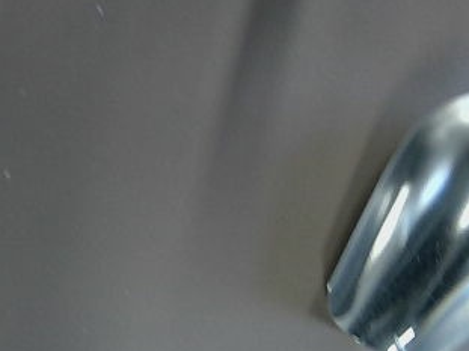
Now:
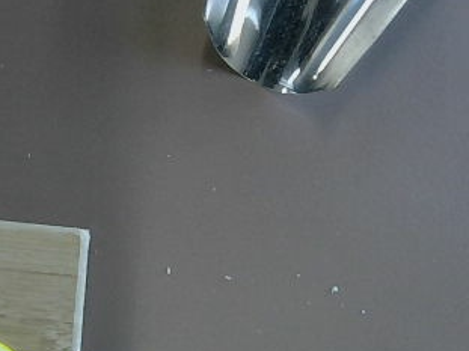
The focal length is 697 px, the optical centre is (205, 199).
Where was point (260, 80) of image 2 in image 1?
[362, 340]
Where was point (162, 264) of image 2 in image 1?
out of view
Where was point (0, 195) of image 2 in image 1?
out of view
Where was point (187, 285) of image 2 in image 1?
out of view
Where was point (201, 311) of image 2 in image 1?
out of view
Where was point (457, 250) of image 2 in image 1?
out of view
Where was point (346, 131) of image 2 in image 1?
out of view
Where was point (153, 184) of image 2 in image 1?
out of view
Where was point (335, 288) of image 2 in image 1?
out of view
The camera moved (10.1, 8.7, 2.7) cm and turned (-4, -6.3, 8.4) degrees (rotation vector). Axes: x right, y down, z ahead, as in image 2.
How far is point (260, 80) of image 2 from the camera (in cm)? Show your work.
Match in image 1: (362, 340)
Lens distortion: small
Corrected for the turn = (362, 340) rotated by (4, 6.3, -8.4) degrees = (459, 263)
Disparity in x = 459 - 260 = 199 px
Pixels from centre = 459 - 205 = 254 px
Depth = (focal length × move right - pixels from centre × move ahead) / disparity = (697 × 10.1 - 254 × 2.7) / 199 = (7039.7 - 685.8) / 199 = 6353.9 / 199 = 31.9 cm
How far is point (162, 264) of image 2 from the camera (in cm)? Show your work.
Match in image 1: out of view, so can't triangulate
Depth ≈ 33.8 cm
